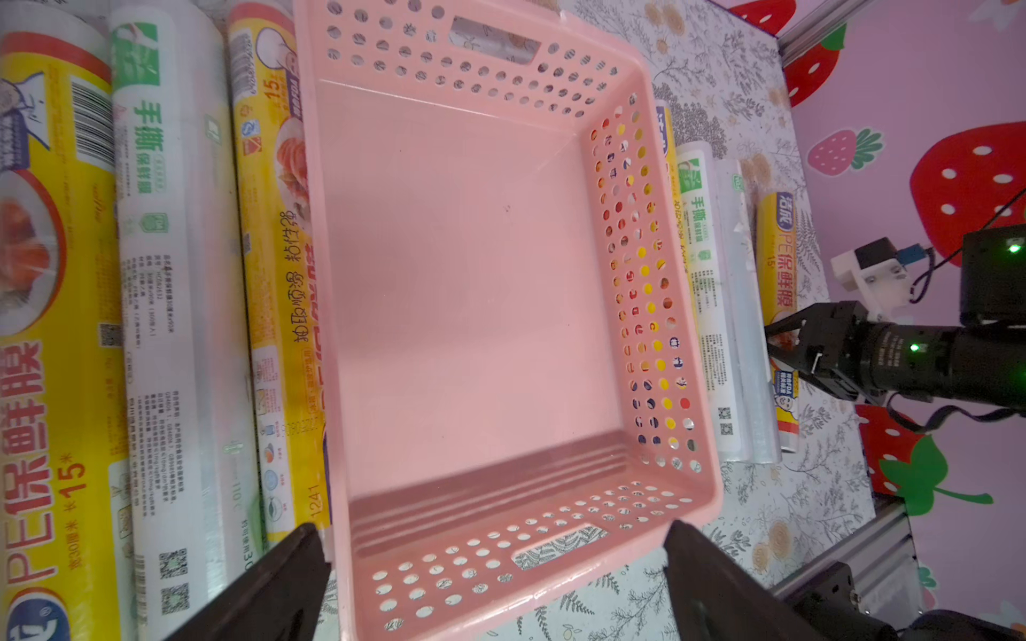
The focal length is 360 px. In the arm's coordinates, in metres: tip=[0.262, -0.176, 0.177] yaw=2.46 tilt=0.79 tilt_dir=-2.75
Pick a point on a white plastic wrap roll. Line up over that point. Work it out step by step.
White plastic wrap roll: at (183, 305)
Spot straight below the gripper: (395, 458)
Offset right in the picture ≈ -0.110 m
Offset up in the picture ≈ 0.075 m
Picture right, in the arm's axes = (cos(yaw), sin(yaw)) = (cos(2.46), sin(2.46)) = (-0.777, 0.630)
Picture up, in the arm's axes = (-sin(yaw), cos(yaw)) = (-0.630, -0.777)
Move = offset right * picture right + offset up * picture up = -0.110 * (-0.777, 0.630) + 0.075 * (-0.630, -0.777) = (0.038, -0.128) m
Target = tip + move = (0.262, -0.176) + (0.038, -0.128) = (0.300, -0.304) m
Distance to move = sqrt(0.038^2 + (-0.128)^2) = 0.134 m
Already lined up (within 0.02 m)? 0.134 >= 0.02, so no
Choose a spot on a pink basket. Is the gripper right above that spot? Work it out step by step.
Pink basket: at (521, 455)
Spot straight below the gripper: (395, 458)
Offset right in the picture ≈ 0.096 m
Offset up in the picture ≈ -0.003 m
Picture right, in the arm's axes = (cos(yaw), sin(yaw)) = (cos(2.46), sin(2.46)) = (-0.777, 0.630)
Picture up, in the arm's axes = (-sin(yaw), cos(yaw)) = (-0.630, -0.777)
Move = offset right * picture right + offset up * picture up = 0.096 * (-0.777, 0.630) + (-0.003) * (-0.630, -0.777) = (-0.073, 0.063) m
Target = tip + move = (0.262, -0.176) + (-0.073, 0.063) = (0.189, -0.113) m
Distance to move = sqrt((-0.073)^2 + 0.063^2) = 0.096 m
Lined up (within 0.02 m)? 0.096 >= 0.02, so no
